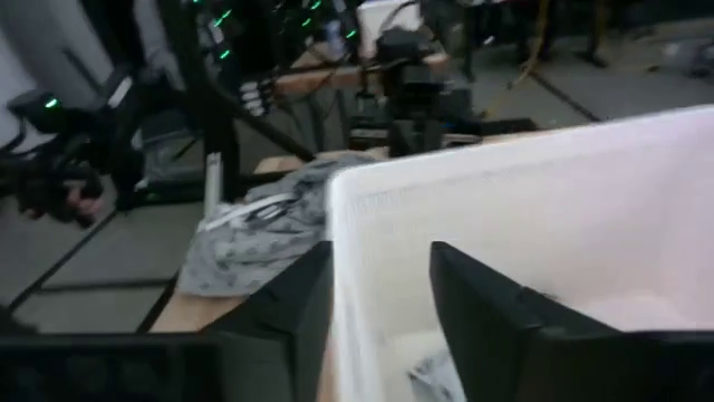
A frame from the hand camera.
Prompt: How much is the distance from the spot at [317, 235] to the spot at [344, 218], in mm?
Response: 203 millimetres or so.

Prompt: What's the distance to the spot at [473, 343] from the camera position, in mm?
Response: It's about 79 millimetres away.

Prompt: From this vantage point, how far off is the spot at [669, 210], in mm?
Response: It's roughly 369 millimetres from the lens.

